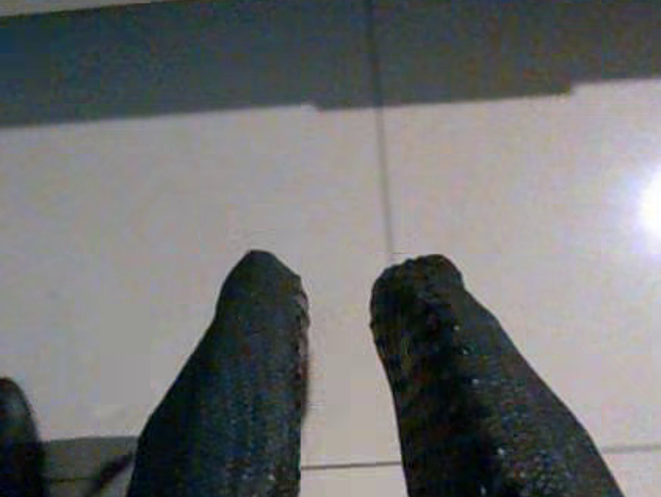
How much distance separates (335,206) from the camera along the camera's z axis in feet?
2.173

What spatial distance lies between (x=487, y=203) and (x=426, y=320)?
0.608m

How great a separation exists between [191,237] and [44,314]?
6.90 inches

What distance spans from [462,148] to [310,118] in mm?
165

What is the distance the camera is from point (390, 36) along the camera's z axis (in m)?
0.681

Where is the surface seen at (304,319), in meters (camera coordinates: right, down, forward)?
(-0.004, 0.010, 0.089)

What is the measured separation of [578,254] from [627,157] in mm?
119

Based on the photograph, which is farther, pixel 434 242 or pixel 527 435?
pixel 434 242

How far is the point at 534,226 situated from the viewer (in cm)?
66.7

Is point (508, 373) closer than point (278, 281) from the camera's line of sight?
Yes

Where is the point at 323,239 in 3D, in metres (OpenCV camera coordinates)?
(-0.009, -0.010, 0.659)

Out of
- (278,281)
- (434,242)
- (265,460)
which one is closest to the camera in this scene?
(265,460)

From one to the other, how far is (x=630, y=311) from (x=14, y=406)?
64.1 cm

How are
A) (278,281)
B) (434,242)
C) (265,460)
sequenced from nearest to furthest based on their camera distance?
(265,460), (278,281), (434,242)

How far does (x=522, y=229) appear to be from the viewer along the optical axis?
26.20 inches

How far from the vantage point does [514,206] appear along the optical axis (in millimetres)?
667

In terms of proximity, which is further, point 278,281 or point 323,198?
point 323,198

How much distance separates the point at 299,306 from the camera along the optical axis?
89 mm

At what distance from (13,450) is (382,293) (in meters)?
0.641

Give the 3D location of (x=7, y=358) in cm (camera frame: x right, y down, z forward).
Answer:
(-34.2, 11.6, 64.5)

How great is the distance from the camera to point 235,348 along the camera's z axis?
72 mm

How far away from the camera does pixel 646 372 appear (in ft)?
2.165

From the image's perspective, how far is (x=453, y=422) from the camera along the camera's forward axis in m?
0.068
